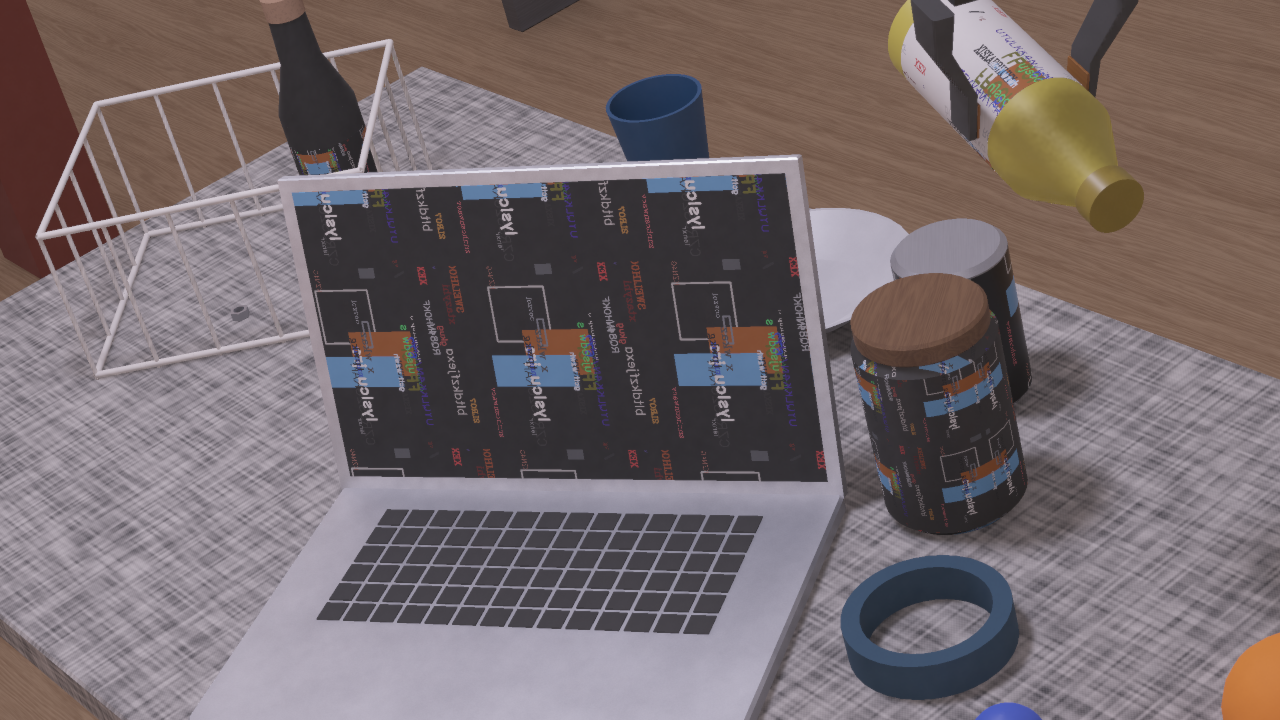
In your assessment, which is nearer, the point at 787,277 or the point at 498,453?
the point at 787,277

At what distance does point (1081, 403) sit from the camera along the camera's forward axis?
5.246ft

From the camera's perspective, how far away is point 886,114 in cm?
351.8

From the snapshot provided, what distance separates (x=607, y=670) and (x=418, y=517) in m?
0.230

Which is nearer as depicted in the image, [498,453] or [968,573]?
[968,573]

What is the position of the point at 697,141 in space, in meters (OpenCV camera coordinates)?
(0.043, -0.163, 1.894)

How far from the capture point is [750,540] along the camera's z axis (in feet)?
5.047

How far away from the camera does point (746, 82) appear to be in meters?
3.703

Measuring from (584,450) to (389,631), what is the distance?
173 mm

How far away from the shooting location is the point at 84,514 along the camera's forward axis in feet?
5.803

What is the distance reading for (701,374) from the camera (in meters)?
1.562

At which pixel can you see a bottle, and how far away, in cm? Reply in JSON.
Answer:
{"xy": [1025, 114], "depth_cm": 123.1}

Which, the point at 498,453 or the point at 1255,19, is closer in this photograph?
the point at 498,453

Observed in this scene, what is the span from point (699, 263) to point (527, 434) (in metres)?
0.177

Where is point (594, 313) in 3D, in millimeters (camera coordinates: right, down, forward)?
(-28, -29, 1574)

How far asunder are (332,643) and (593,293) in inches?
10.57

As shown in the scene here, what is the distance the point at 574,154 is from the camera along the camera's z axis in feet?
6.738

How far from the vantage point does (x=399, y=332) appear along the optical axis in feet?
5.358
